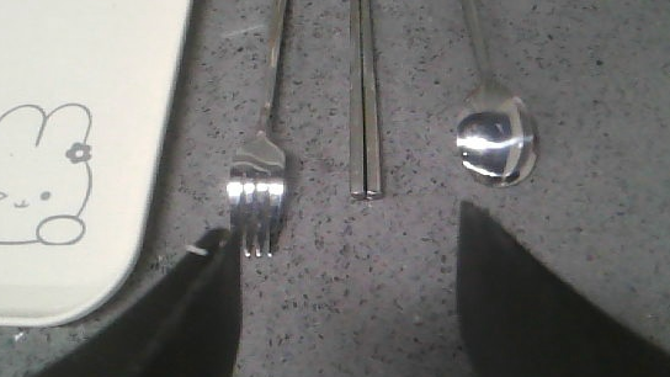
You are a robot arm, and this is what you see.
Q: What forward advance puts the fingertips level with the spoon? In centimetres, please. Leave out the unit.
A: 17
Q: Does the extended centerline of the gripper come within 3 centimeters of the spoon?
A: No
